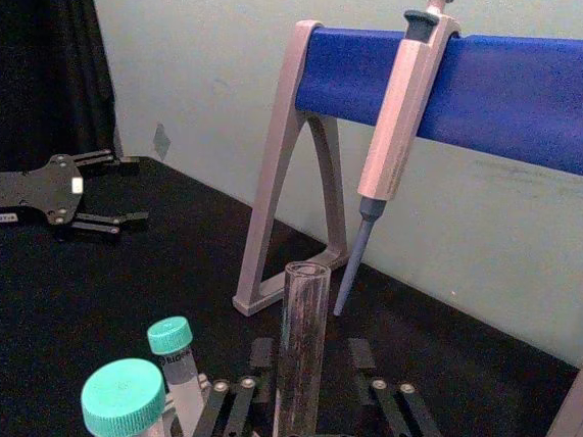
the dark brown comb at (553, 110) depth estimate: Not in frame
